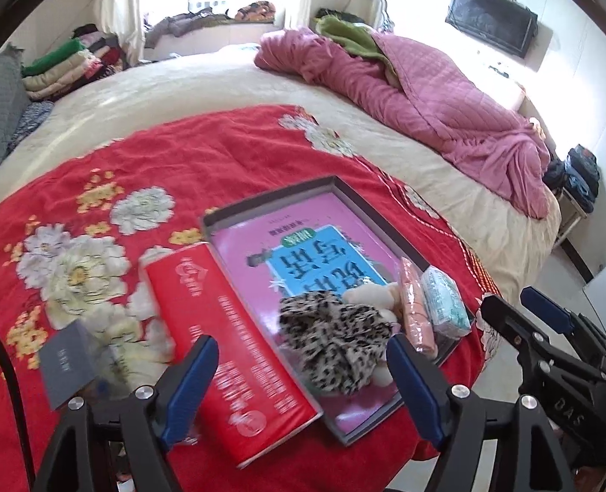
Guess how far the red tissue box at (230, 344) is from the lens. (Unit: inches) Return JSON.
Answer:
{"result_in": 6.8}
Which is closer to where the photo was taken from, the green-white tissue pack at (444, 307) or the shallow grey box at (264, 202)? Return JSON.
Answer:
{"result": "green-white tissue pack"}
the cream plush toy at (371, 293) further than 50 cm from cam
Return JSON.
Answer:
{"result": false}
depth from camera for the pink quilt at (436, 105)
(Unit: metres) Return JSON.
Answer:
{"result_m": 0.640}
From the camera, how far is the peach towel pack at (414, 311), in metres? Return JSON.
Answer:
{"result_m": 0.224}
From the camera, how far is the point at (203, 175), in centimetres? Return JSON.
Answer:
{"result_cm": 41.8}
